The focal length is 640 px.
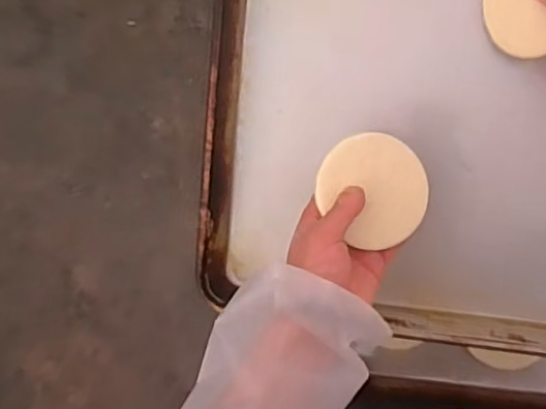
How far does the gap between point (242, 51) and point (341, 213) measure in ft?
0.70

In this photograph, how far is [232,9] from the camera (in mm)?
602

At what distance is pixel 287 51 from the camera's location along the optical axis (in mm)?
654

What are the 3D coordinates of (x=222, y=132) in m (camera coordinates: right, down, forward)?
(-0.043, -0.069, 0.620)

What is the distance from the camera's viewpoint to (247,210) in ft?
2.19

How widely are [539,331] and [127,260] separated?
3.938 ft

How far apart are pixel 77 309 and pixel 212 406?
1290mm

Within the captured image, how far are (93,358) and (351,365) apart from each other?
4.573 ft

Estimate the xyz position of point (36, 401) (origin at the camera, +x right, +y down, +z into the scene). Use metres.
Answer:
(-0.602, 0.516, 1.805)

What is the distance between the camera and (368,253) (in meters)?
0.54

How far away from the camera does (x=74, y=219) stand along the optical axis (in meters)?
1.69

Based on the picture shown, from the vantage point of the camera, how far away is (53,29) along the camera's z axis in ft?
5.23

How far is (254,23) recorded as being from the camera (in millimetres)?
625

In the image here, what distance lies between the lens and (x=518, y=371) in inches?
25.72

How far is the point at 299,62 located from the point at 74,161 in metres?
1.12

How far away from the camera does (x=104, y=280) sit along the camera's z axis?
5.470ft

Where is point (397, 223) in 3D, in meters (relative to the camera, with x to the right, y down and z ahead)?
(0.109, 0.016, 0.537)

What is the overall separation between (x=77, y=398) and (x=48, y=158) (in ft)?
2.06
